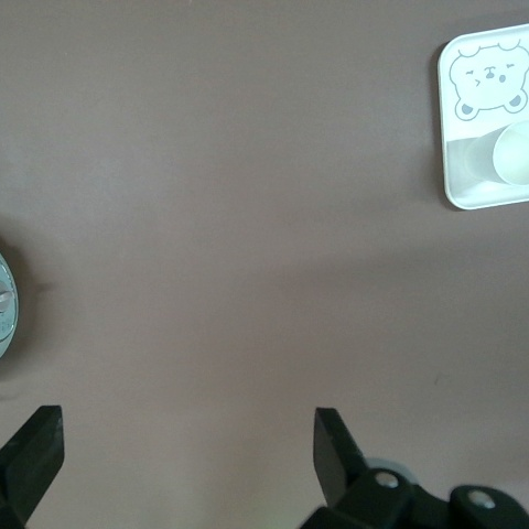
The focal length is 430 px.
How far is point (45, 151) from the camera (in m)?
0.582
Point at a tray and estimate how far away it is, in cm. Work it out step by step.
Pixel: (475, 196)
Edge pixels: (500, 29), (500, 205)
Apparent span = 205 - 29 = 176 px
Physical span ≈ 22.3 cm
Distance from the camera = focal length × physical span / apparent span = 430 × 22.3 / 176 = 54.5 cm
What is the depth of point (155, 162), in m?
0.582
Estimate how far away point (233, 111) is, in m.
0.567
